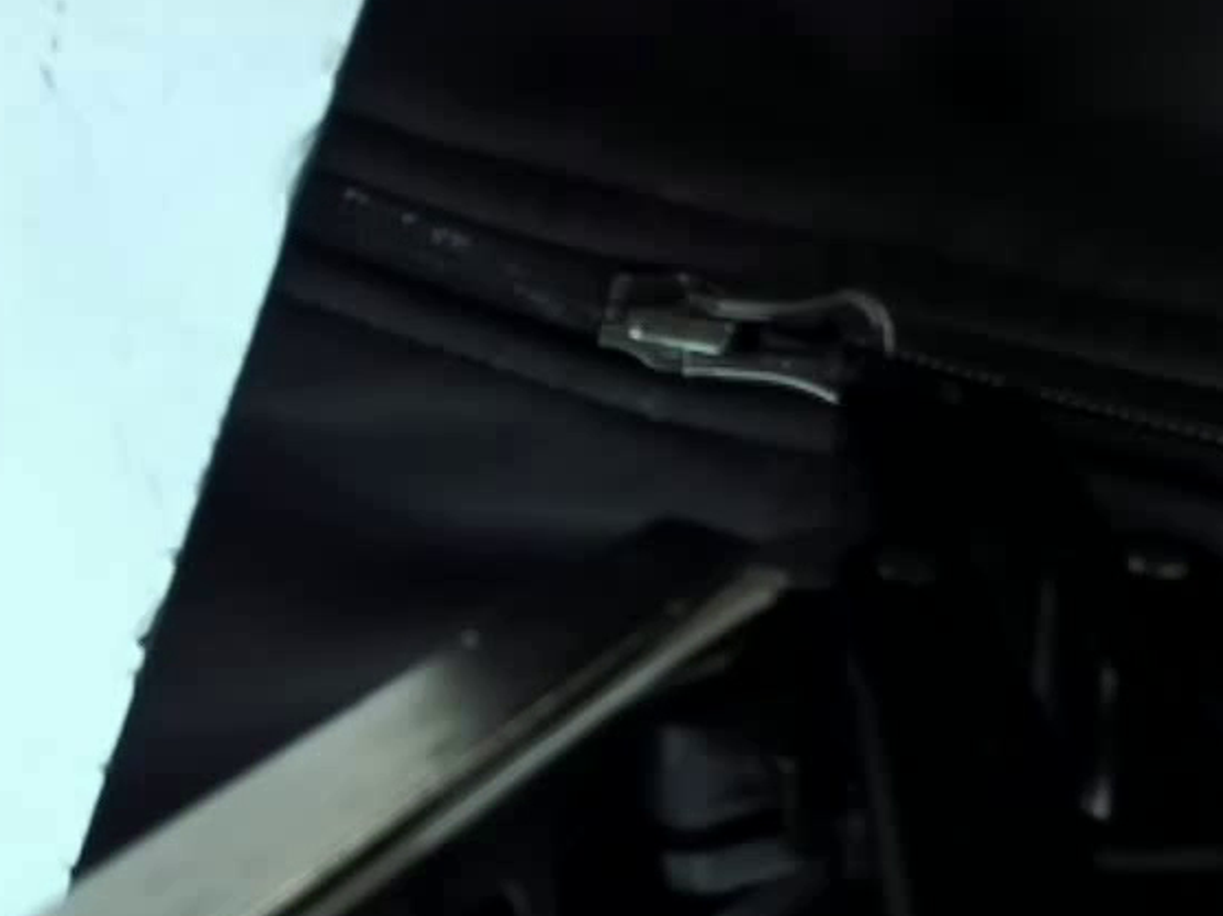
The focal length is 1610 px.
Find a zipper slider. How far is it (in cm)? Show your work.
Location: (716, 337)
Endpoints: (602, 325), (893, 351)
Size in the image = √((893 - 602)² + (351 - 325)²) = 292 px
Real size ≈ 3.3 cm
Distance = focal length · real size / size in the image = 1610 · 3.3 / 292 = 18.2 cm
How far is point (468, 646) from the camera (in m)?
0.115
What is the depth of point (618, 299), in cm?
18.2
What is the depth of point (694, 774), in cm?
12.1
